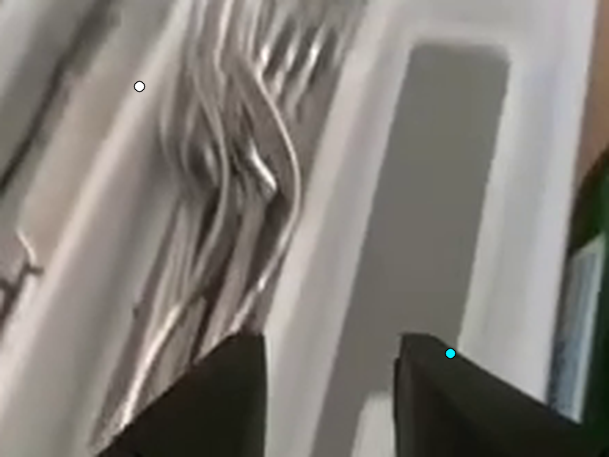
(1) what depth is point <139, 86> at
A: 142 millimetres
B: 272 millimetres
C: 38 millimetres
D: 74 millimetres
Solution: B
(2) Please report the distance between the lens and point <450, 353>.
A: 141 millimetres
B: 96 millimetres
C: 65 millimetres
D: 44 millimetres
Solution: B
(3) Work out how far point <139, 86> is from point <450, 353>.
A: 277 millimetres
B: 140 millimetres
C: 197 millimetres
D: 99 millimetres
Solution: C
